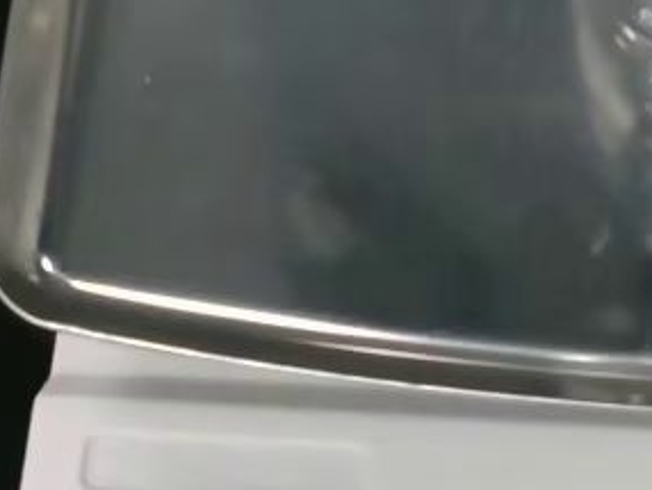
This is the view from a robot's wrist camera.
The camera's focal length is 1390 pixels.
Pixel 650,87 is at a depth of 17.7 cm.
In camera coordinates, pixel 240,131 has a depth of 18.7 cm.
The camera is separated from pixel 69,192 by 18.9 cm.
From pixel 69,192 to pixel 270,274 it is 3.0 cm.
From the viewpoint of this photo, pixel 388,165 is 18.2 cm away.
